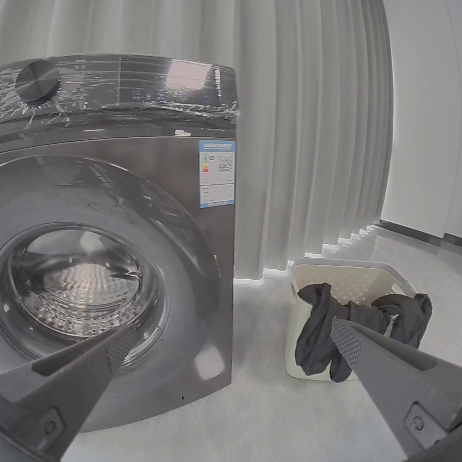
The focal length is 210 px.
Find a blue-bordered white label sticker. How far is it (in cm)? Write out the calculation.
Position in the image: (217, 154)
Opposite edges: (217, 141), (217, 205)
Size in pixels = 205 - 141 = 64 px
Real size ~ 10.8 cm
Distance = focal length * real size / size in pixels = 210 * 10.8 / 64 = 35.4 cm
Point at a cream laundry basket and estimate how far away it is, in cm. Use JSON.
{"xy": [355, 280], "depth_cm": 67.1}
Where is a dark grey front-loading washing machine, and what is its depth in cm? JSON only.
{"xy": [68, 190], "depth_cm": 21.4}
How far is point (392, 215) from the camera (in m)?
1.92
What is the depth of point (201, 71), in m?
0.28
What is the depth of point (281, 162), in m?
1.03
